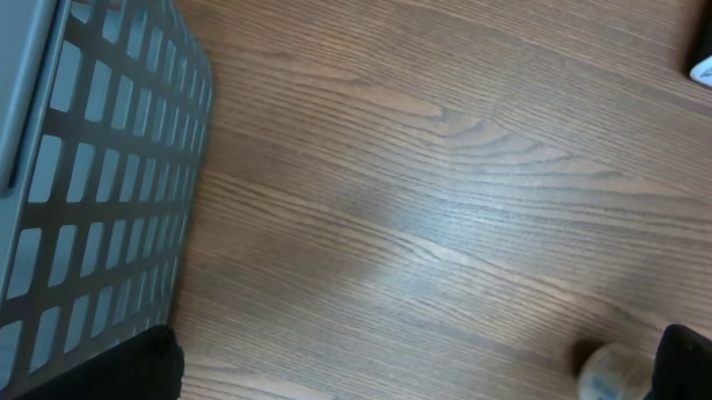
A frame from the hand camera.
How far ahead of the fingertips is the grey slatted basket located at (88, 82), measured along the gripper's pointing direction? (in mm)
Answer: Projected onto the approach axis, the distance from the fingertips to the grey slatted basket located at (88, 82) comes to 104 mm.
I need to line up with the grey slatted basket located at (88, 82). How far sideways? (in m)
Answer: The lateral move that lines the hand up with the grey slatted basket located at (88, 82) is 0.121 m to the left.
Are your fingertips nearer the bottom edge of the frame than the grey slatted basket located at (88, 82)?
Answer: Yes.
